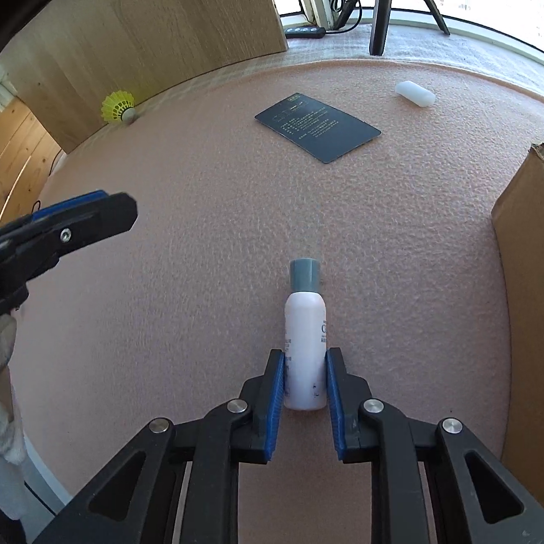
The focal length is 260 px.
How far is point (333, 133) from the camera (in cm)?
16.1
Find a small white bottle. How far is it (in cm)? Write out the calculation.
Position in the image: (305, 334)
Endpoints: (305, 258), (305, 410)
Apparent size = 410 - 258 = 152 px
Actual size: about 7.1 cm
Depth = focal length * actual size / apparent size = 260 * 7.1 / 152 = 12.1 cm
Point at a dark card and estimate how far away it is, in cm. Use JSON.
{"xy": [318, 127], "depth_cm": 16.6}
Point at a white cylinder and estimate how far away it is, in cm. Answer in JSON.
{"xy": [414, 93], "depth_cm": 15.0}
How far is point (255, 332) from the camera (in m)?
0.137
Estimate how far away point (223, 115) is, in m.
0.198
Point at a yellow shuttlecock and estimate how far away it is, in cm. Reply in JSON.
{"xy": [118, 106], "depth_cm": 23.6}
